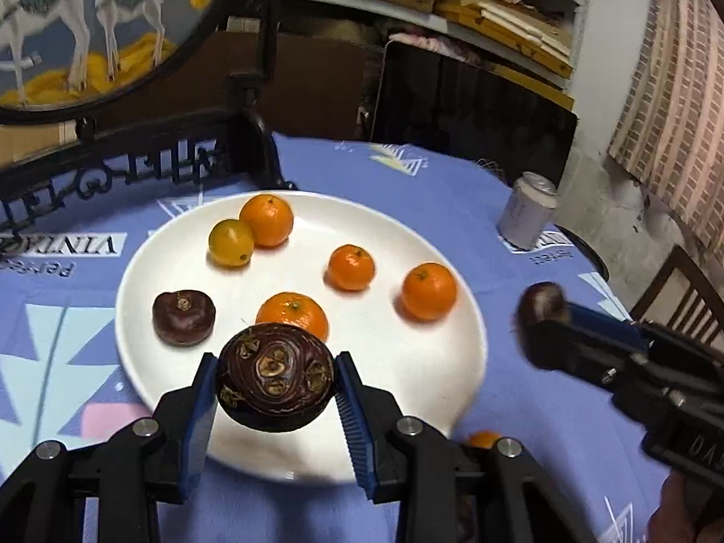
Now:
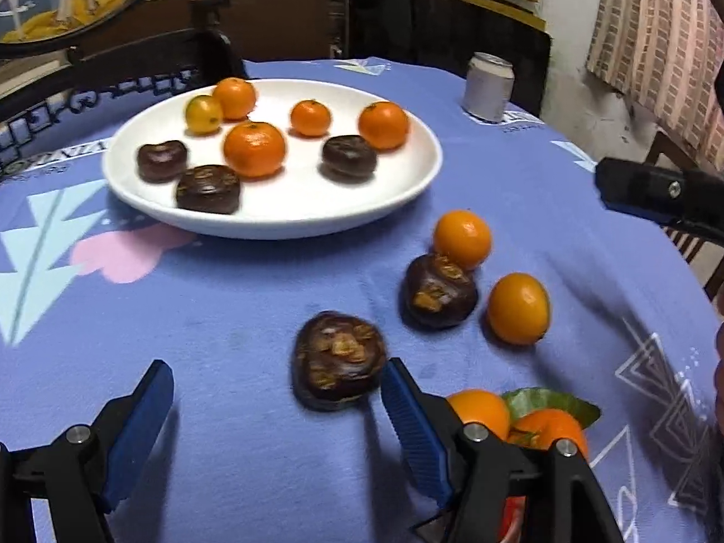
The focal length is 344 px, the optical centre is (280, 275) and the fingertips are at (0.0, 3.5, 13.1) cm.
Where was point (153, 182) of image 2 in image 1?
[172, 346]
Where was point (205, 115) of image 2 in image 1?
[234, 248]
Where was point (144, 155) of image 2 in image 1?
[163, 310]
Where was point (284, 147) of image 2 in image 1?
[325, 326]
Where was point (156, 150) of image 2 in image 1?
[177, 307]
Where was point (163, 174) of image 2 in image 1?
[184, 339]
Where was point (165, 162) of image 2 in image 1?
[188, 329]
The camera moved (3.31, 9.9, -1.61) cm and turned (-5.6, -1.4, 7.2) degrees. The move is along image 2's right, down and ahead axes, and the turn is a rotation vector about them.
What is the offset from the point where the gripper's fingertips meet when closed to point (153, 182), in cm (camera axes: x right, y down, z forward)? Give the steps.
Same point in image 1: (172, 346)
Lens distortion: too large to triangulate
Estimated depth: about 23.2 cm
Right of the camera: about -9.3 cm
Down from the camera: about -6.7 cm
Offset = (right, down, depth) - fingertips = (-9.3, -6.7, 23.2) - (0.0, 3.5, 13.1) = (-9.3, -10.2, 10.1) cm
Between the fingers? no
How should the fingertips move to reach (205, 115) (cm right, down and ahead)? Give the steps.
Same point in image 1: (234, 248)
Lens distortion: too large to triangulate
Estimated depth: about 27.3 cm
Right of the camera: about -6.5 cm
Down from the camera: about -14.0 cm
Offset = (right, down, depth) - fingertips = (-6.5, -14.0, 27.3) - (0.0, 3.5, 13.1) = (-6.5, -17.5, 14.2) cm
Between the fingers? no
